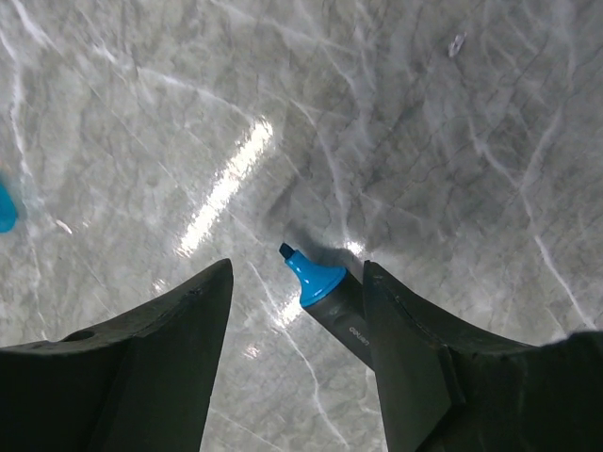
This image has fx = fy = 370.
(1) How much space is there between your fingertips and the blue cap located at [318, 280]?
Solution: From the fingertips, the distance to the blue cap located at [318, 280] comes to 1.4 centimeters.
